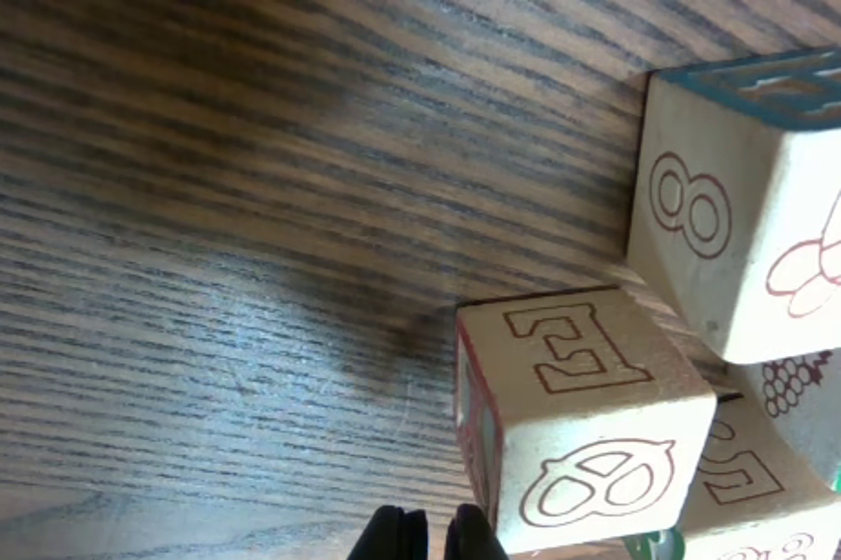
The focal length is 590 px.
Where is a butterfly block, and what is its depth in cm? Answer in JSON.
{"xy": [814, 193], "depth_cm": 6.3}
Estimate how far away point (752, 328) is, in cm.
7.3
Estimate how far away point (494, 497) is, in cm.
8.7
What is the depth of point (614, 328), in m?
0.093
